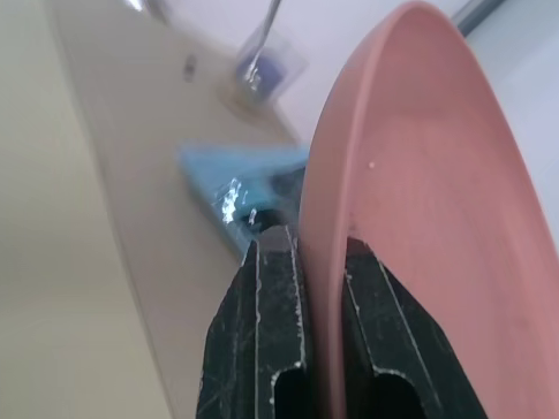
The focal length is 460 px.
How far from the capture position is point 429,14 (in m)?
0.136

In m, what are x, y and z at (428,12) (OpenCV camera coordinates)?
(0.044, -0.059, 0.134)

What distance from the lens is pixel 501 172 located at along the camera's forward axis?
20.5 cm

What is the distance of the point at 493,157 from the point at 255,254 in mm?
161

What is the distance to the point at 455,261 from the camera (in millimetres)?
177

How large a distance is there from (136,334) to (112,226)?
0.322 feet

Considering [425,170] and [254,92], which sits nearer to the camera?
[425,170]

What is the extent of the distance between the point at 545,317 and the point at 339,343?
179 millimetres

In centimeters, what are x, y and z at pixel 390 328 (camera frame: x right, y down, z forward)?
(1.6, 1.7, 6.5)

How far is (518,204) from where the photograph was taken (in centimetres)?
21.1

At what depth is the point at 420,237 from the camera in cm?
15.7

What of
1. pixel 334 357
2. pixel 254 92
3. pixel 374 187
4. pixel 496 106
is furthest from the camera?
pixel 254 92

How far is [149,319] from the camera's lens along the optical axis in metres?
0.333

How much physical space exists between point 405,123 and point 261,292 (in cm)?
10.6

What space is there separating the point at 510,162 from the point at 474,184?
28 millimetres

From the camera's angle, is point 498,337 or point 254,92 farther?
point 254,92

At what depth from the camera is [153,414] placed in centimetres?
28.5

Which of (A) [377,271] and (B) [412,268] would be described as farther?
(B) [412,268]

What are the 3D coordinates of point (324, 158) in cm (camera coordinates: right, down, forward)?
(0.8, -0.9, 8.3)

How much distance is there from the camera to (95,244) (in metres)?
0.345

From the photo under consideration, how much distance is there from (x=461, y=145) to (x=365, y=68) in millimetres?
112

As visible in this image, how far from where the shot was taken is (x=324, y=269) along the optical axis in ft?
0.242

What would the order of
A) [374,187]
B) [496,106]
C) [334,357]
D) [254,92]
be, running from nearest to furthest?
1. [334,357]
2. [374,187]
3. [496,106]
4. [254,92]
